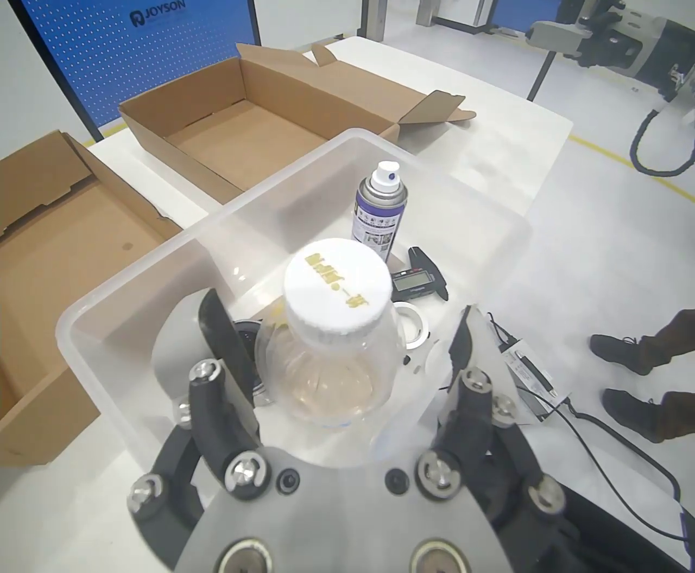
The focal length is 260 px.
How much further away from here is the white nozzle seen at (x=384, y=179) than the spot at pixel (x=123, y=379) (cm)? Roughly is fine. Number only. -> 5
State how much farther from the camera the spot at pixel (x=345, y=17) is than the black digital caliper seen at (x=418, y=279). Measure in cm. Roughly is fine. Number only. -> 217
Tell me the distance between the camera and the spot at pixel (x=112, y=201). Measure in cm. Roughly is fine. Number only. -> 32
